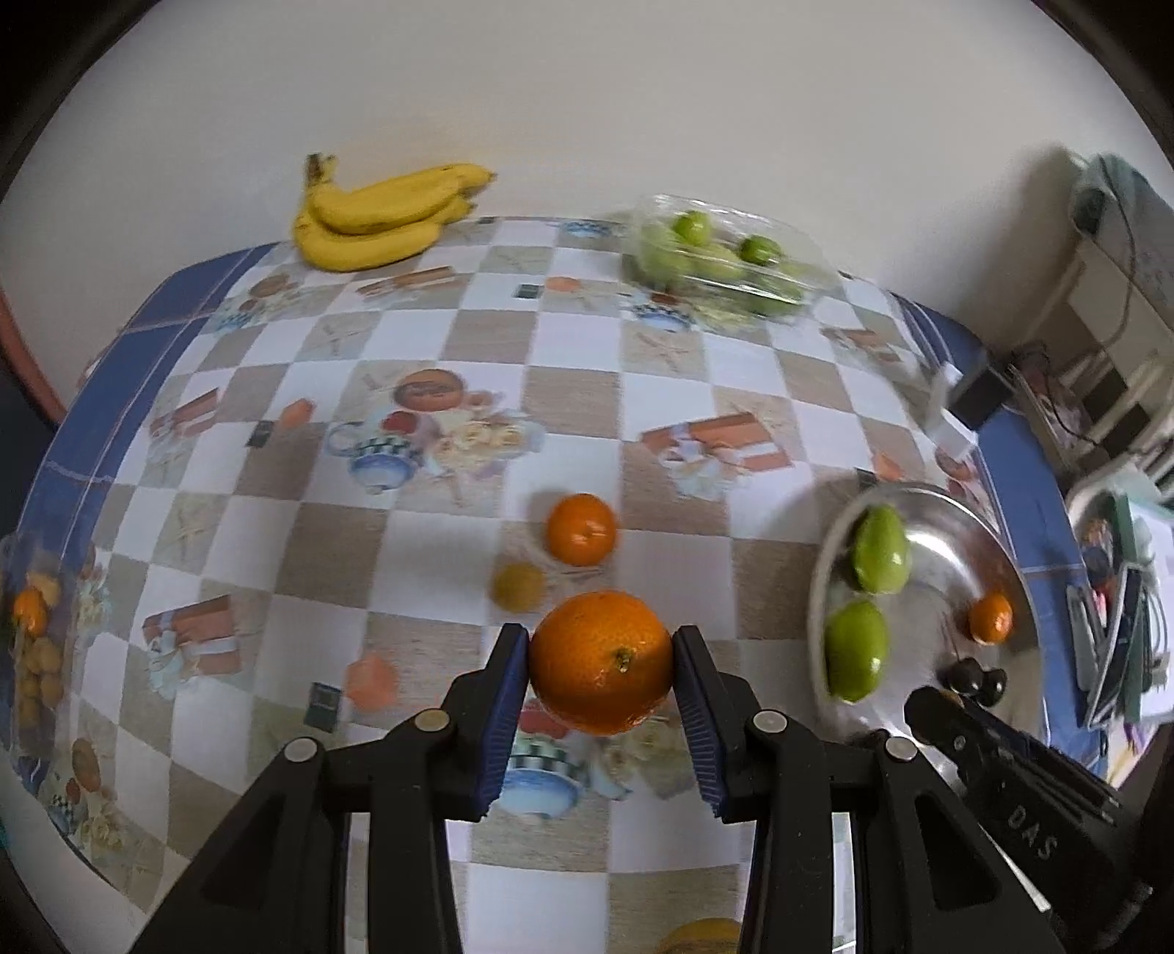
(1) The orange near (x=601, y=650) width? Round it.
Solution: roughly 4 cm
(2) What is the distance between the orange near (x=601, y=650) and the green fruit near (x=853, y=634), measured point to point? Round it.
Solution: roughly 17 cm
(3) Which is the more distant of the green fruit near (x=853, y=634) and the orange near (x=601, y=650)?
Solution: the green fruit
